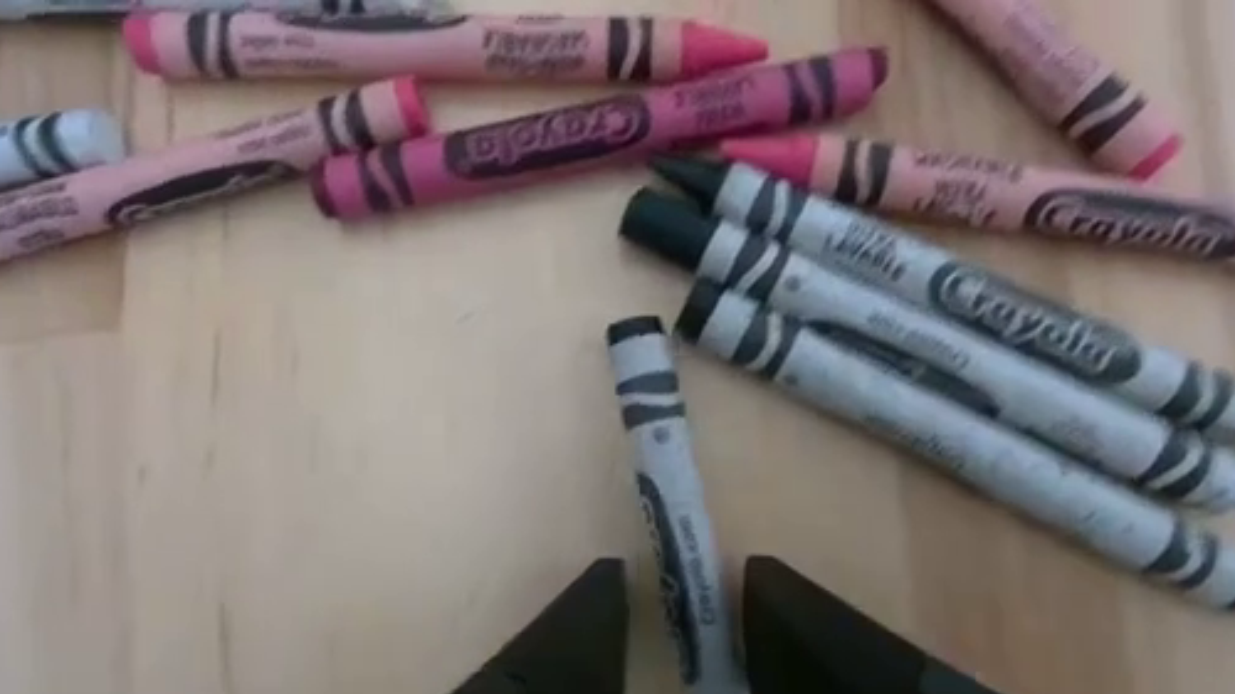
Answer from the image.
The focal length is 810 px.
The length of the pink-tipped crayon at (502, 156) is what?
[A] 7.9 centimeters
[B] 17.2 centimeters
A
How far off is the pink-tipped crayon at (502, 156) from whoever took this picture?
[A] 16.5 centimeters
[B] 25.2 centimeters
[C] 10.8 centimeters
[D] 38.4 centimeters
C
